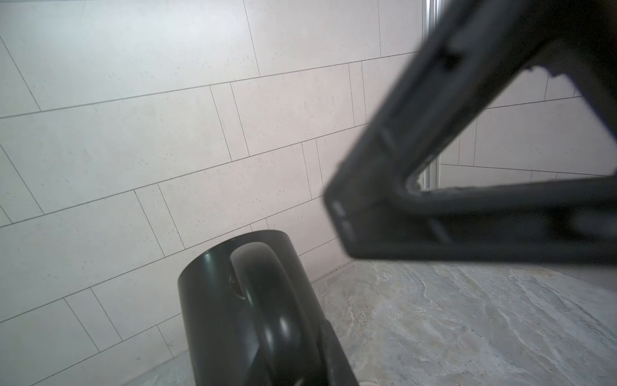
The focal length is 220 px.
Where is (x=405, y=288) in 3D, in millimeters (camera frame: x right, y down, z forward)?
(238, 172, 477)

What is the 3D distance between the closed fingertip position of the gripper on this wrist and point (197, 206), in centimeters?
39.5

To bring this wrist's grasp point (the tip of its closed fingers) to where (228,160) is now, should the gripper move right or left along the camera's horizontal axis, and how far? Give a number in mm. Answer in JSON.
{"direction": "left", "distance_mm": 140}

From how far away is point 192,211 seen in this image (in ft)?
1.41

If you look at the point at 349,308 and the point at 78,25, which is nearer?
the point at 78,25

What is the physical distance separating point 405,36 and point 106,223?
0.76 metres

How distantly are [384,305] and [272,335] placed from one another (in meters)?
0.46

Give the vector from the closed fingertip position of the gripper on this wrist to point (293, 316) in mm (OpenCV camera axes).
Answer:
(-1, -19, -27)

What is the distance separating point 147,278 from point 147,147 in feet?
0.77

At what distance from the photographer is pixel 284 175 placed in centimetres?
49.5

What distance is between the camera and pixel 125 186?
375 millimetres

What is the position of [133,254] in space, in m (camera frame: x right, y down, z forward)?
(-0.308, 0.084, 0.401)

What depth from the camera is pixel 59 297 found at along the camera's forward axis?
14.44 inches

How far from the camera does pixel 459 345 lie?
1.143 feet

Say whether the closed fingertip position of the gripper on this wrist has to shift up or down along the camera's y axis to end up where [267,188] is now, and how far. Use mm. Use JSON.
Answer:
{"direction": "up", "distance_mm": 86}

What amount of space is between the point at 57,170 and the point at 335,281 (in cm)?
56.3

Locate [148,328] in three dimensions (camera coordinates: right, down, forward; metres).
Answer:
(-0.304, 0.234, 0.437)

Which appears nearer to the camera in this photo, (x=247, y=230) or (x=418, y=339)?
(x=418, y=339)

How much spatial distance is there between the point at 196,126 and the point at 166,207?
0.501 feet

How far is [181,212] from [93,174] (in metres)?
0.14

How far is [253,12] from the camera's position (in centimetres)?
39.8

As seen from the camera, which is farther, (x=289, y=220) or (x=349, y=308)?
(x=289, y=220)

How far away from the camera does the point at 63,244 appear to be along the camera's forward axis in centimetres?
35.6

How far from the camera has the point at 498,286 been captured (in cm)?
43.1

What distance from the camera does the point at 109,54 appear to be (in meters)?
0.33
